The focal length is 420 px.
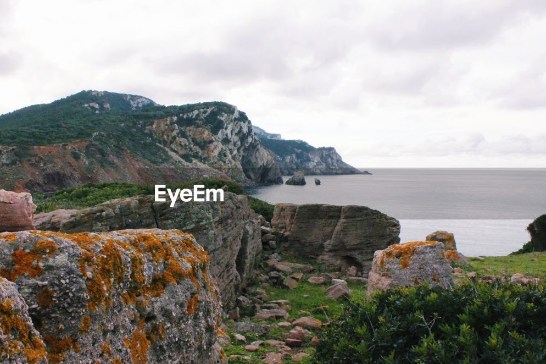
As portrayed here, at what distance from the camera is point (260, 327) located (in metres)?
11.1

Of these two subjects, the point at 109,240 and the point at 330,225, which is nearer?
the point at 109,240

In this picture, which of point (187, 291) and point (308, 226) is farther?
point (308, 226)

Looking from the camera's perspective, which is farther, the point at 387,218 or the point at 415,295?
the point at 387,218

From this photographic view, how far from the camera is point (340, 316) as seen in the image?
7636mm

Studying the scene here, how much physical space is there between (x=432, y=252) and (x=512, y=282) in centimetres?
459

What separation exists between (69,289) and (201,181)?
3755 centimetres

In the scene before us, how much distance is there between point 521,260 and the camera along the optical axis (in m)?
25.4

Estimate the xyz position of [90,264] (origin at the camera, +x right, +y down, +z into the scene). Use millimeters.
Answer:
(-1702, 769, 3773)

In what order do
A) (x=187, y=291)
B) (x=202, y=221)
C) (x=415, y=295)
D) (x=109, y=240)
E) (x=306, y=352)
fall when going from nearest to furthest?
(x=109, y=240), (x=187, y=291), (x=415, y=295), (x=306, y=352), (x=202, y=221)

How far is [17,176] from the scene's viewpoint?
2024 inches

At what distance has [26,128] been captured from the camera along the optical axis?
70002mm

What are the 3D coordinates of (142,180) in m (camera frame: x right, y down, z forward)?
(-24.29, -0.31, 76.17)

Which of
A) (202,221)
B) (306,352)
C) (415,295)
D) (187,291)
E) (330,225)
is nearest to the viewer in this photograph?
(187,291)

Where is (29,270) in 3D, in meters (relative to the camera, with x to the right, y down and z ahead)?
(-2.08, 0.76, 3.41)

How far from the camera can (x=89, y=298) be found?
3.66 meters

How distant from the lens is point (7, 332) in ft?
8.99

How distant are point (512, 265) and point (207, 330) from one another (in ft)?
75.2

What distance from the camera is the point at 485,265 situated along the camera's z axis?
23296mm

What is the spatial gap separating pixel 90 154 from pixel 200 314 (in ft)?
230

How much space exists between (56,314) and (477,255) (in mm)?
34668

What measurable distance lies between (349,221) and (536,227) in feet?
64.3

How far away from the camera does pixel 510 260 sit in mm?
25753
